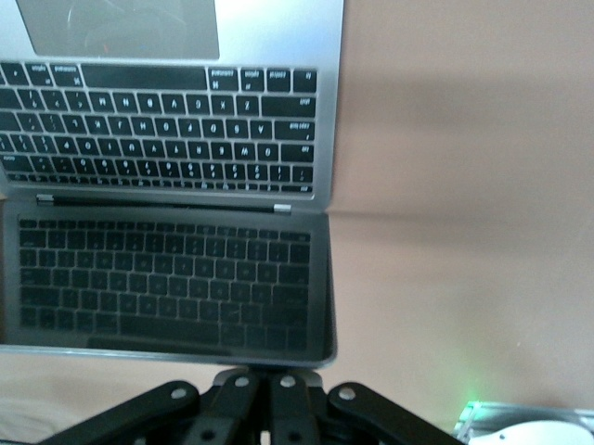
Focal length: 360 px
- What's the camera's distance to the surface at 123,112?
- 27.8cm
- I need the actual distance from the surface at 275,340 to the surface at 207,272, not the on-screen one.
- 11.0cm
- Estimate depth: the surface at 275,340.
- 15.2cm
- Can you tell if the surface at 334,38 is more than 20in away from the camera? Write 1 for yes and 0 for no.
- 0
